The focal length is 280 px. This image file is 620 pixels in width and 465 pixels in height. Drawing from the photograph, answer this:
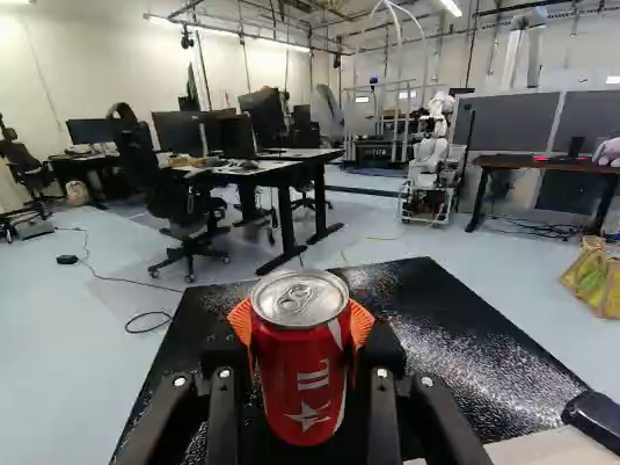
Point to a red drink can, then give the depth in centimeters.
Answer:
(299, 379), 14.5 centimeters

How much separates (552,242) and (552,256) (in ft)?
1.050

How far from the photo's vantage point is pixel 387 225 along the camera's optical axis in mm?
3045

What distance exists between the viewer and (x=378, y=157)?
584.8 centimetres

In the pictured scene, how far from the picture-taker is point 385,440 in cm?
9.2

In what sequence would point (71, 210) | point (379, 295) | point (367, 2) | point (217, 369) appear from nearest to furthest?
point (217, 369) → point (379, 295) → point (71, 210) → point (367, 2)

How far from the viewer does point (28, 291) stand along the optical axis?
79.05 inches

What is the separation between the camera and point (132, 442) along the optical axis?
88 mm

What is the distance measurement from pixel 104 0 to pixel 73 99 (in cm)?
164.4

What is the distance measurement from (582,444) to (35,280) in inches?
126.31

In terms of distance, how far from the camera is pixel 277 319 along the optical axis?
13.9 centimetres

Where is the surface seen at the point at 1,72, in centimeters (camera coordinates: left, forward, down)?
(435.7, 385.3, -227.2)

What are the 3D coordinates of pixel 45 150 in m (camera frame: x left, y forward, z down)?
(4.317, 4.480, -1.344)

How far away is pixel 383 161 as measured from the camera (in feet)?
19.127

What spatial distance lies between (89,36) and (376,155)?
528.1cm

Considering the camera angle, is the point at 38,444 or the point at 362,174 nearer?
the point at 38,444

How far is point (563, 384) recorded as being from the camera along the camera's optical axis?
0.275 m

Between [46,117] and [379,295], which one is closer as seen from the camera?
[379,295]
